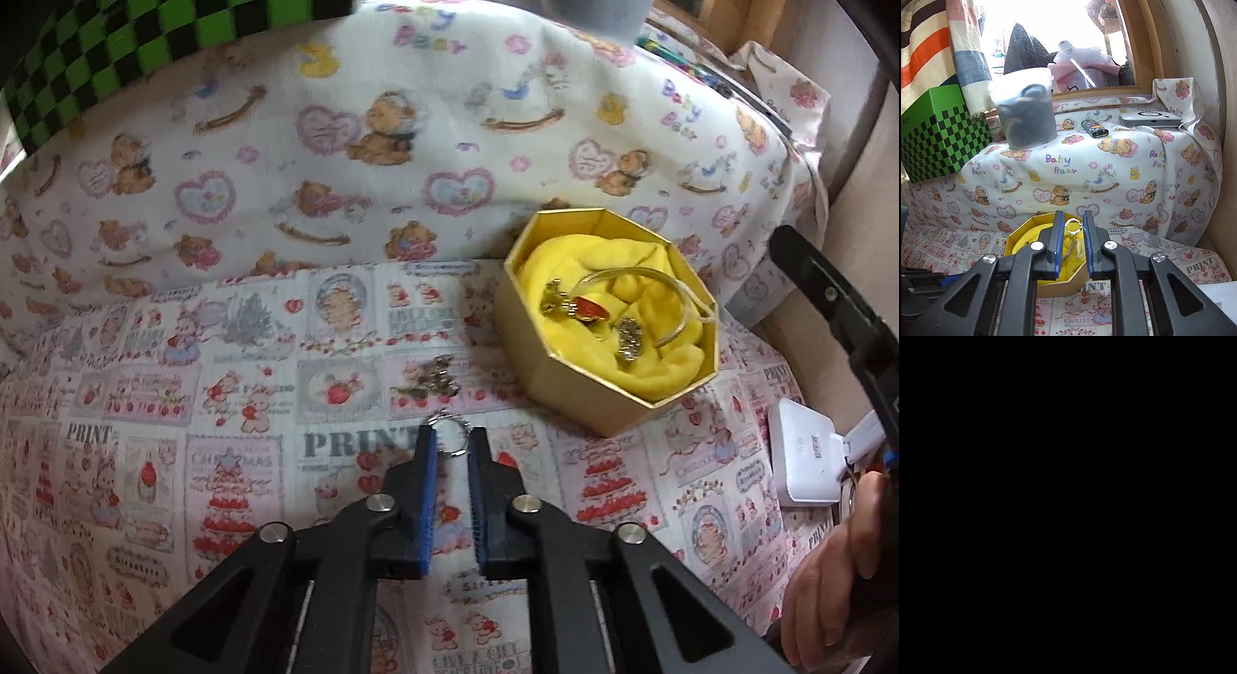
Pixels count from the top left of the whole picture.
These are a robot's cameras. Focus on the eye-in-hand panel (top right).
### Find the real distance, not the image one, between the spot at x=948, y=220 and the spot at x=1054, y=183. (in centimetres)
Around 27.9 cm

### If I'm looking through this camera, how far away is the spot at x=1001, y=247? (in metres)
Around 0.224 m

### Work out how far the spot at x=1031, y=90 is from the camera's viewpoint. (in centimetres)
Around 17.3 cm

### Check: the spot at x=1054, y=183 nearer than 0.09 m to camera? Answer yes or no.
No

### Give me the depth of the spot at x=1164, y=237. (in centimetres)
Around 20.7 cm

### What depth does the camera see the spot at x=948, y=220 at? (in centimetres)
Around 26.6 cm

